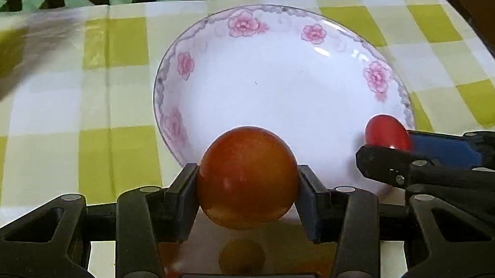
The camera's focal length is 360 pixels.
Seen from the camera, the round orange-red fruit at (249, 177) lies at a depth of 127 mm.
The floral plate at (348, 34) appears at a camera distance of 288 mm.
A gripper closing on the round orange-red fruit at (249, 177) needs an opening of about 38 mm.
